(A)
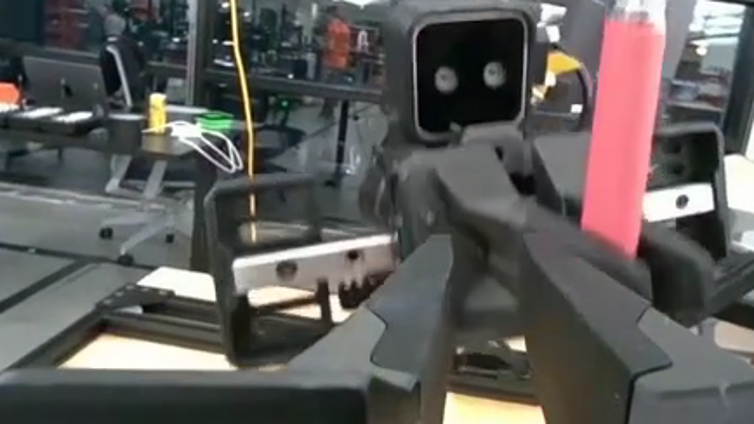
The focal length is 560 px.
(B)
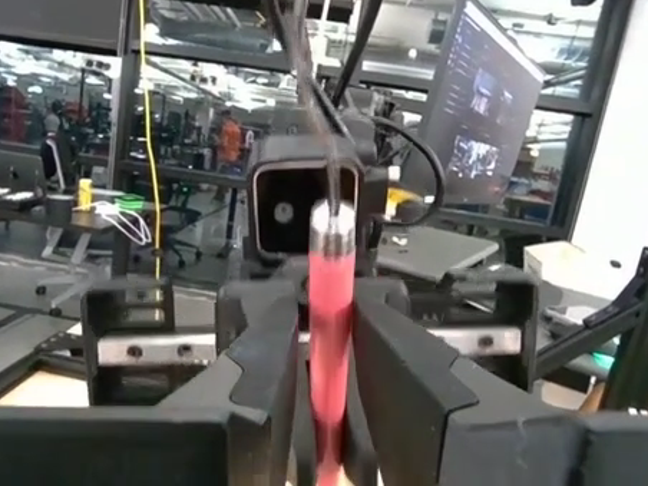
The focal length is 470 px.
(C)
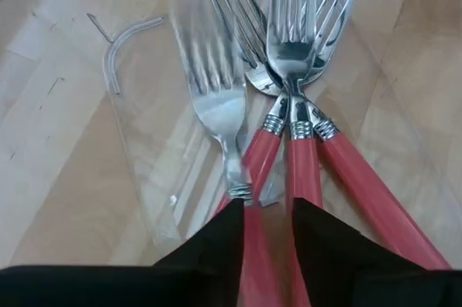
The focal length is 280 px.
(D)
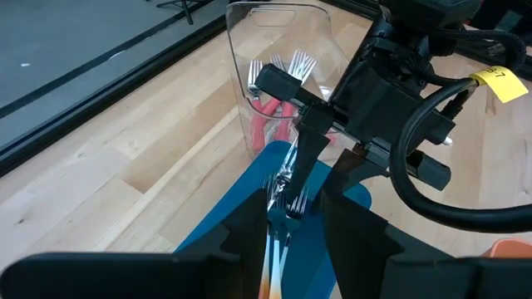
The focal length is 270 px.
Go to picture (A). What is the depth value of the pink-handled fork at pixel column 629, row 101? Around 0.112 metres
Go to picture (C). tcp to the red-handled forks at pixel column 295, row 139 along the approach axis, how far Around 0.032 metres
